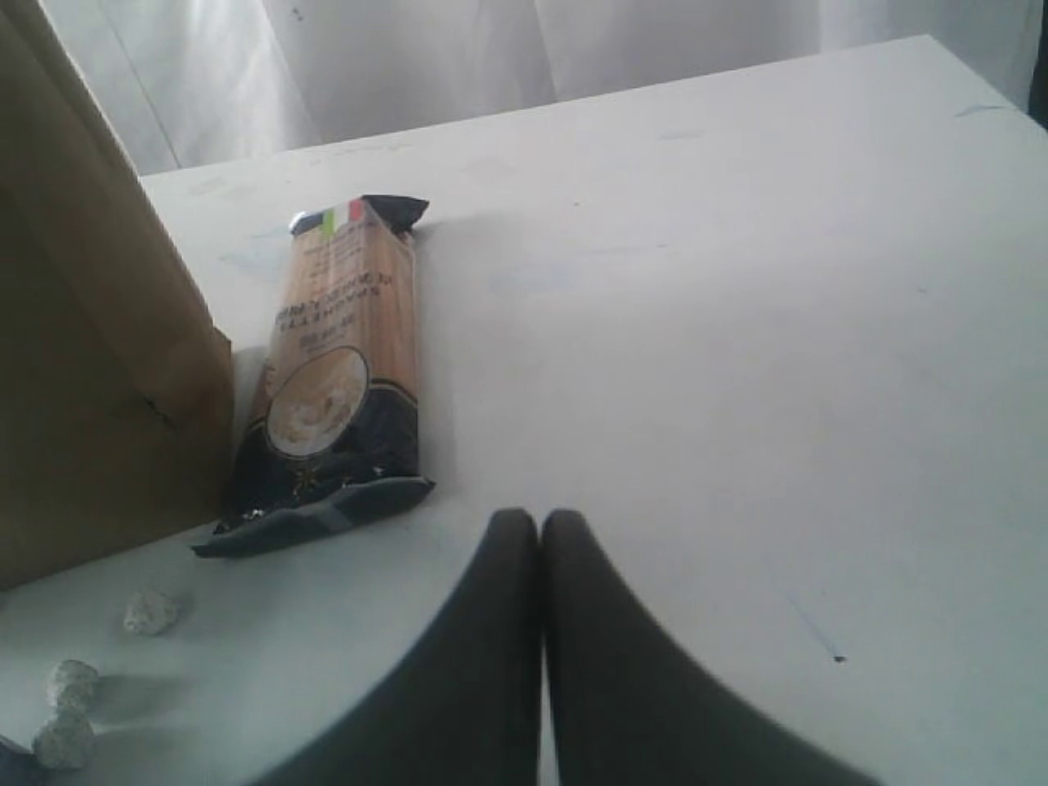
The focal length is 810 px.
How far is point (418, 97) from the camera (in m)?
0.754
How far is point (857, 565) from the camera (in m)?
0.283
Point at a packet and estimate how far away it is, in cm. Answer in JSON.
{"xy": [325, 465], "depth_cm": 33.6}
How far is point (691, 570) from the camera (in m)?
0.295
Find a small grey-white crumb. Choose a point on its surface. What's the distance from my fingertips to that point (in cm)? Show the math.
Where the fingertips would meet: pixel (532, 584), depth ~ 12.0 cm
Small grey-white crumb: pixel (151, 613), depth ~ 32.8 cm
Forward = object depth - fingertip depth = 32.8 - 12.0 = 20.8 cm
Right of the fingertips ~ -15.0 cm
Down from the fingertips ~ 6.9 cm
Straight-line distance = sqrt(forward**2 + right**2 + down**2) = sqrt(20.8**2 + (-15.0)**2 + 6.9**2) = 26.6 cm
